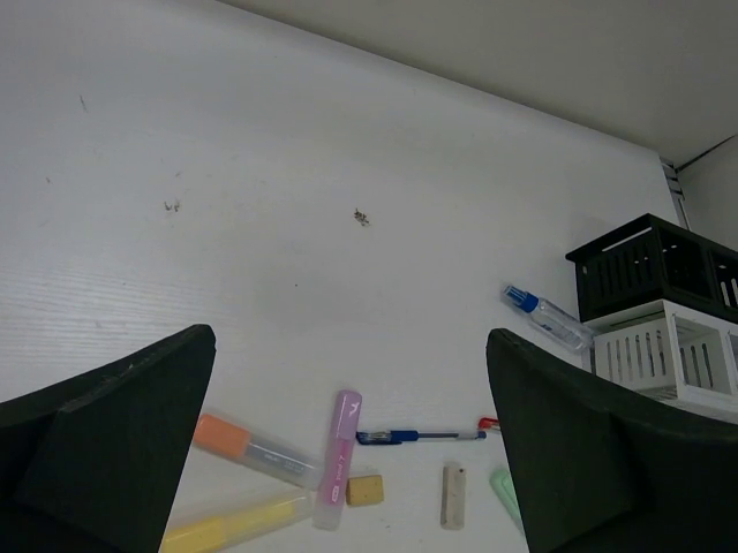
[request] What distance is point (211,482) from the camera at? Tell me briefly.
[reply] The camera is 363 millimetres from point (211,482).
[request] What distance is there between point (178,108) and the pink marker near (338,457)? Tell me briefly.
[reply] About 385 millimetres.
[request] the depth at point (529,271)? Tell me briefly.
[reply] Depth: 590 millimetres.
